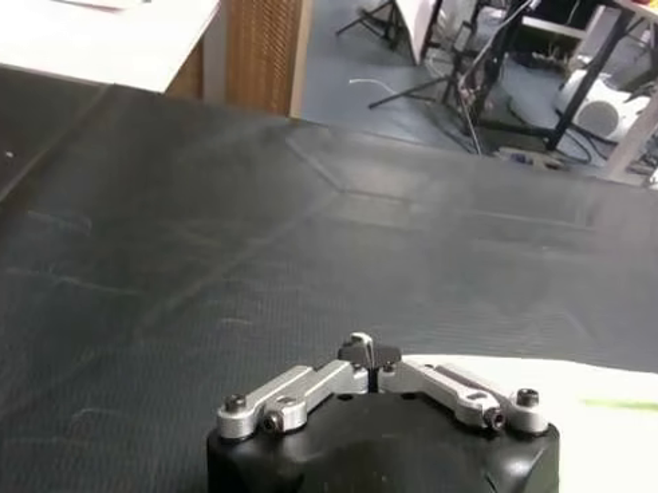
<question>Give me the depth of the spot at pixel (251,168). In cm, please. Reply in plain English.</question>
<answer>I'd say 32.3 cm.</answer>
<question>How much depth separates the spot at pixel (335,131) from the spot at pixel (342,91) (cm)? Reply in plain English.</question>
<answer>By about 194.5 cm.</answer>
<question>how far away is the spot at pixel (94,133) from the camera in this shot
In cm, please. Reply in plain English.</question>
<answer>31.8 cm.</answer>
